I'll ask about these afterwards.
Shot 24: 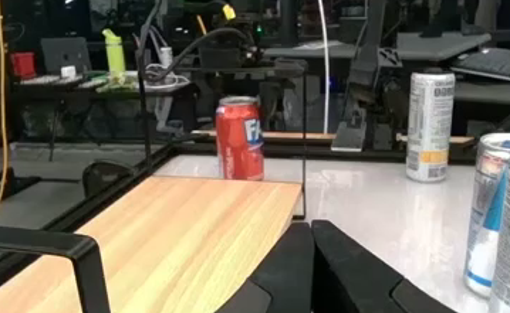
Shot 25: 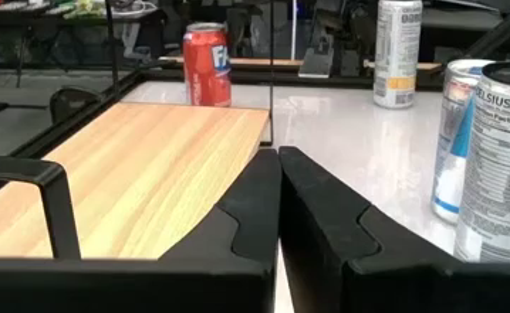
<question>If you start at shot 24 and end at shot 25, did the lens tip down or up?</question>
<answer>Down.</answer>
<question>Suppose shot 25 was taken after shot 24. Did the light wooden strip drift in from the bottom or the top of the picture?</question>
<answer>The bottom.</answer>
